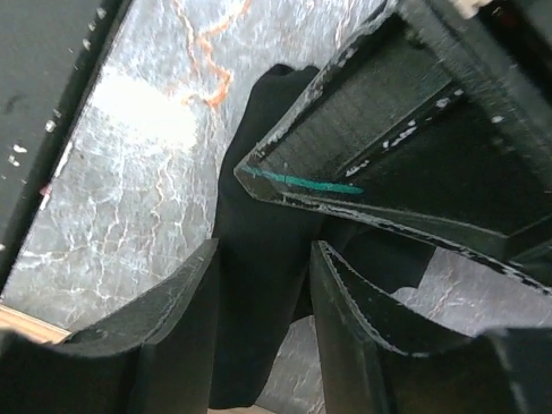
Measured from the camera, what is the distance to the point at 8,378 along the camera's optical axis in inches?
1.35

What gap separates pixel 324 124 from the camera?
0.118 m

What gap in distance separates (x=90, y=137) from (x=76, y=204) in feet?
0.088

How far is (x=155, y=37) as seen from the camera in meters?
0.150

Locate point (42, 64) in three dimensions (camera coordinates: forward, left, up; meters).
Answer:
(0.150, 0.081, 0.050)

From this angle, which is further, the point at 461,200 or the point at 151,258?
the point at 151,258

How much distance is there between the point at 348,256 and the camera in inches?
6.73

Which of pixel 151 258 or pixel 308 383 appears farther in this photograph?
pixel 308 383

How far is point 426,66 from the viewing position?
95 millimetres

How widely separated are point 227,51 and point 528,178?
0.103 m

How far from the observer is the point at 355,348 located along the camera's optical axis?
0.232ft

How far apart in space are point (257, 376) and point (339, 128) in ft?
0.328

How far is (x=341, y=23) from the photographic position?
15.1 centimetres

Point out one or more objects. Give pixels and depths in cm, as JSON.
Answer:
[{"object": "underwear", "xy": [264, 268], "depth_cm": 15.2}]

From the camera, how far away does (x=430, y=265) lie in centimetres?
18.1

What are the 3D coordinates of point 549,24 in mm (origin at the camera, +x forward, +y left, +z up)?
(68, -43, 28)

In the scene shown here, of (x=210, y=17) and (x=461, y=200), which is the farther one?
(x=210, y=17)
